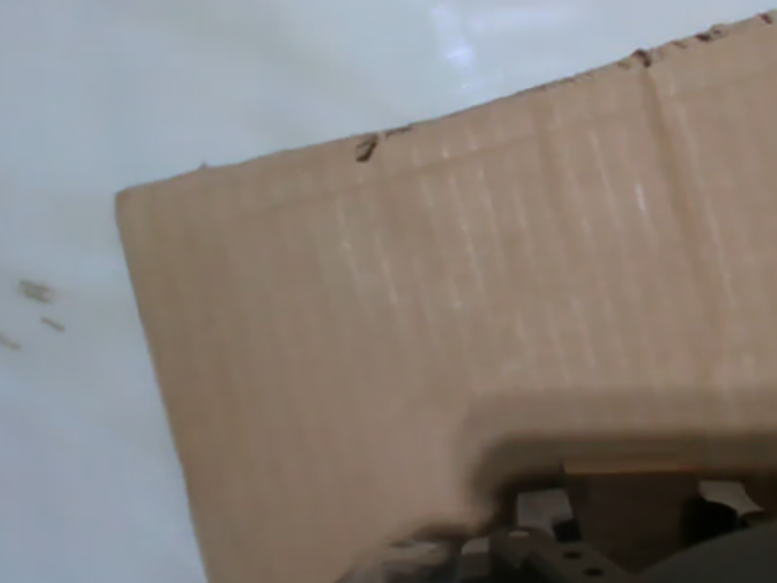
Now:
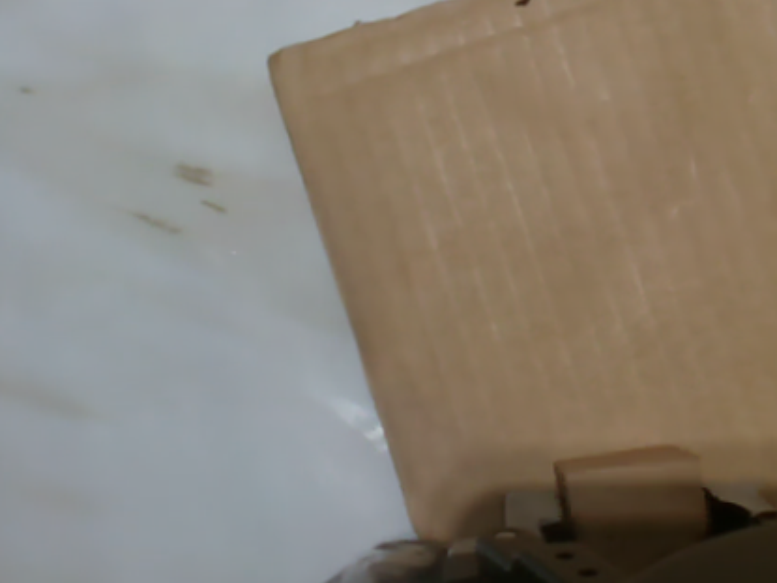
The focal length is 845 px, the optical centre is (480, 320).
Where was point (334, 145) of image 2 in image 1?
[171, 281]
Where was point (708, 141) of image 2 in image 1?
[542, 304]
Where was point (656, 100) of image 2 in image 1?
[494, 259]
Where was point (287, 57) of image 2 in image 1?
[133, 196]
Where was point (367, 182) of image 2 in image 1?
[202, 320]
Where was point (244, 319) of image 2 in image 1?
[75, 442]
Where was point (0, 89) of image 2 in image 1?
out of view
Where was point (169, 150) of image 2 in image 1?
[12, 267]
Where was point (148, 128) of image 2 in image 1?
out of view
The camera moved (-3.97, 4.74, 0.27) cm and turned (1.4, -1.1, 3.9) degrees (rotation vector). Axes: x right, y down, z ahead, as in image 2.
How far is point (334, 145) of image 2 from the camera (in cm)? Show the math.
Match in image 1: (171, 281)
Lens distortion: small
With the camera's turn undone = (171, 281) rotated by (-1.4, 1.1, -3.9) degrees = (188, 322)
Disparity in y = 322 - 145 = 177 px
Pixels from centre = 322 - 320 = 2 px
Depth = (focal length · move down - pixels from centre · move ahead) / disparity = (845 · 4.74 - 2 · 0.27) / 177 = (4005.3 - 0.54) / 177 = 4004.76 / 177 = 22.6 cm
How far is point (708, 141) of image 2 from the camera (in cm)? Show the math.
Match in image 1: (542, 304)
Lens distortion: small
With the camera's turn undone = (542, 304) rotated by (-1.4, 1.1, -3.9) degrees = (558, 320)
Disparity in y = 320 - 141 = 179 px
Pixels from centre = 320 - 320 = 0 px
Depth = (focal length · move down - pixels from centre · move ahead) / disparity = (845 · 4.74 - 0 · 0.27) / 179 = (4005.3 - 0) / 179 = 4005.3 / 179 = 22.4 cm
